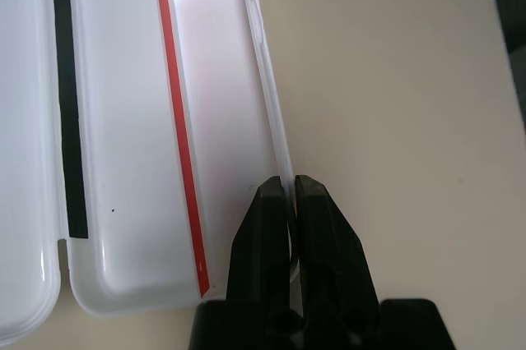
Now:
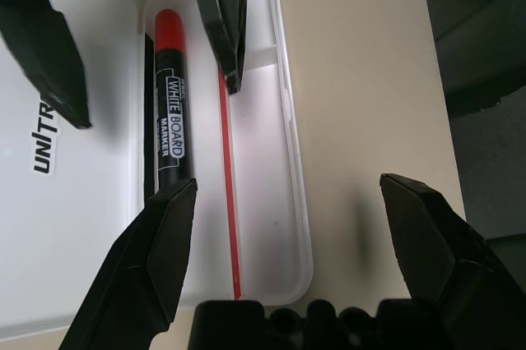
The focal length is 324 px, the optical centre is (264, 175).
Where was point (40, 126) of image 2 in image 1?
out of view
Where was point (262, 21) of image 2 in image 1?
out of view
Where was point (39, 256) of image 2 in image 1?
out of view
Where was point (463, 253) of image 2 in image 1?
on the gripper
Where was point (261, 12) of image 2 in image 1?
out of view
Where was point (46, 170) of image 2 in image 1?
out of view
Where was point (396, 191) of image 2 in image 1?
on the gripper
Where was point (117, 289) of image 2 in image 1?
on the gripper
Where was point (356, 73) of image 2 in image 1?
[396, 9]
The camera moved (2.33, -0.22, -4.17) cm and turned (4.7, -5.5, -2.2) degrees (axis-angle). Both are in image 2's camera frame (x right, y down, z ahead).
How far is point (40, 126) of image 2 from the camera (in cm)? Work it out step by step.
In image 1: out of view, so can't triangulate
Estimated depth ≈ 16.0 cm
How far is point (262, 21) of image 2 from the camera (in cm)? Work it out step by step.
In image 1: out of view, so can't triangulate
Estimated depth ≈ 20.2 cm
